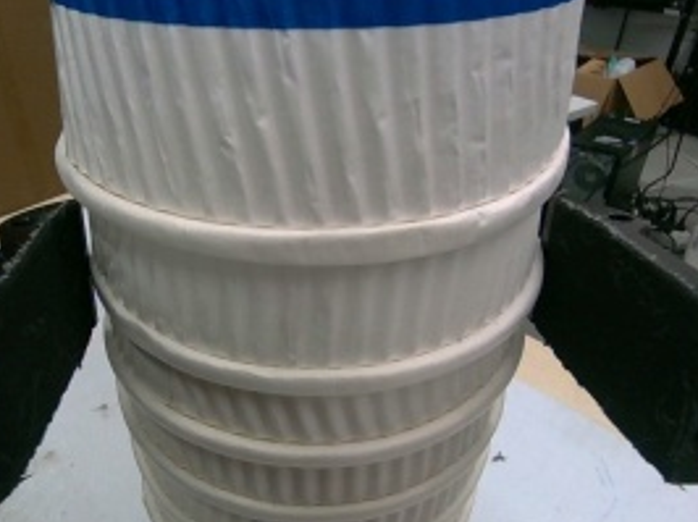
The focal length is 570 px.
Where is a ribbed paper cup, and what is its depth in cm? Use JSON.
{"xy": [310, 87], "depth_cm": 5.2}
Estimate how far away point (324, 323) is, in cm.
6.4
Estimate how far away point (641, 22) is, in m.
2.662
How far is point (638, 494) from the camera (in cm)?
35.1
